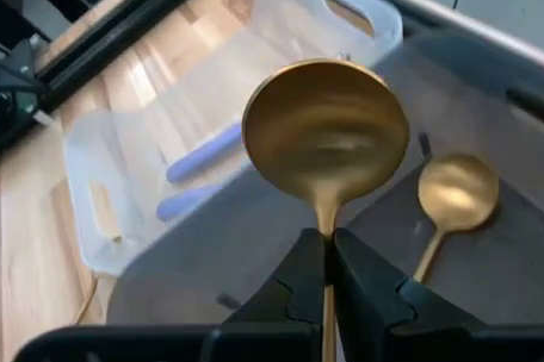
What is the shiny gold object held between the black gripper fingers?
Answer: a ladle
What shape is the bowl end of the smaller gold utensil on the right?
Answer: round
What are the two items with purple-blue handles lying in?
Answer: a translucent white tray
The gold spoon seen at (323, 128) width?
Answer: ~0.039 meters
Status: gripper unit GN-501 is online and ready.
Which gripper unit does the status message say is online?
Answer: GN-501
